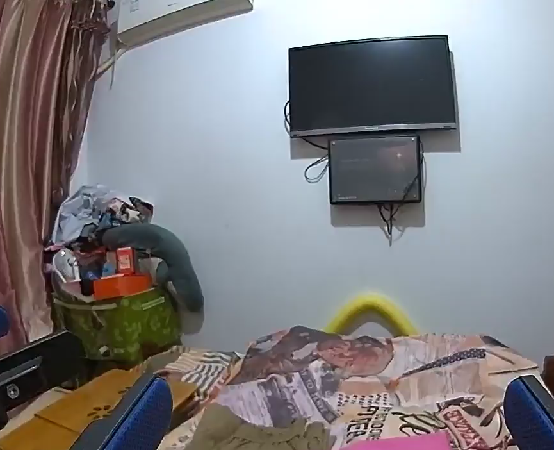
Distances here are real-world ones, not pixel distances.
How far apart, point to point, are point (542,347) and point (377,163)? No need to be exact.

115 cm

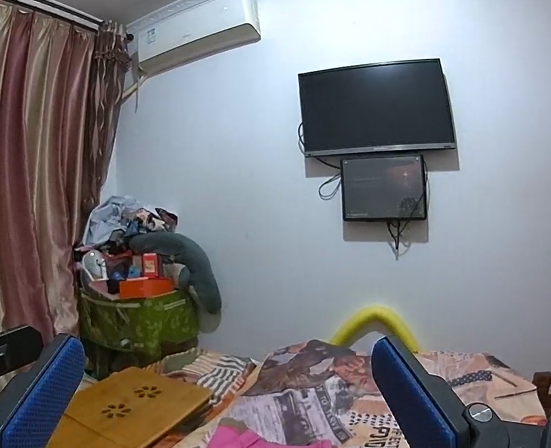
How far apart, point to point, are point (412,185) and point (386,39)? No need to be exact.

78 cm

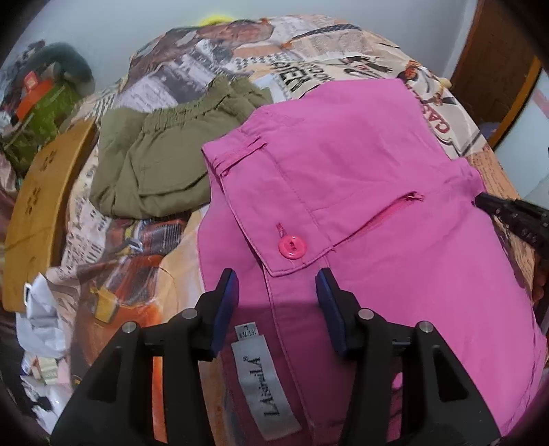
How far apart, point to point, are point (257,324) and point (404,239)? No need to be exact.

11 cm

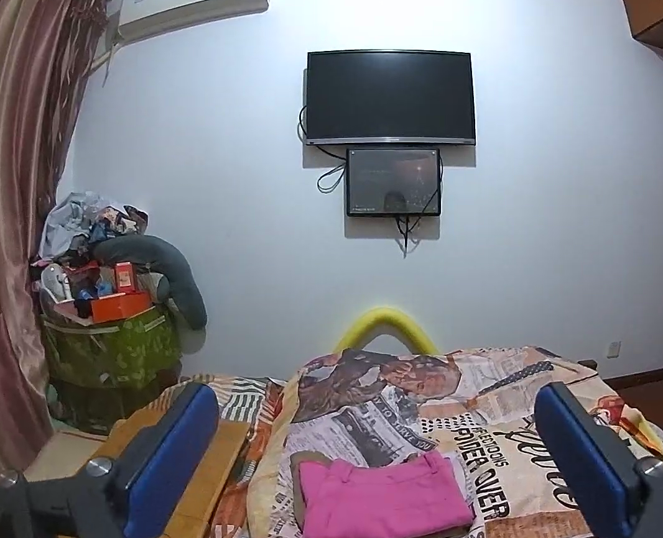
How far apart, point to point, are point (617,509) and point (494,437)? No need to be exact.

70 cm

